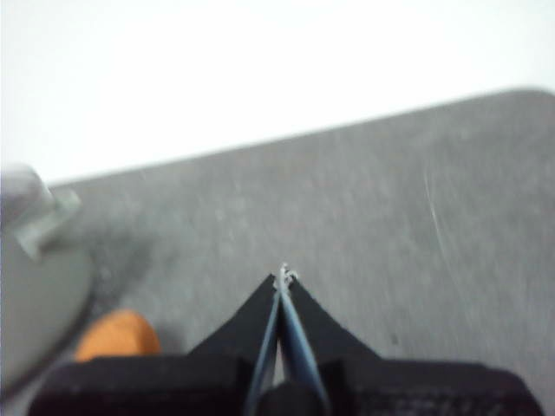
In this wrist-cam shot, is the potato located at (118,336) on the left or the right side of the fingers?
Left for the potato located at (118,336).
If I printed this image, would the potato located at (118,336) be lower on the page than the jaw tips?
Yes.
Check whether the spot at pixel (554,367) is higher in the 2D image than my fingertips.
No.
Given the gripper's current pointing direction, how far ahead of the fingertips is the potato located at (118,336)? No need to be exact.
12 cm or so.
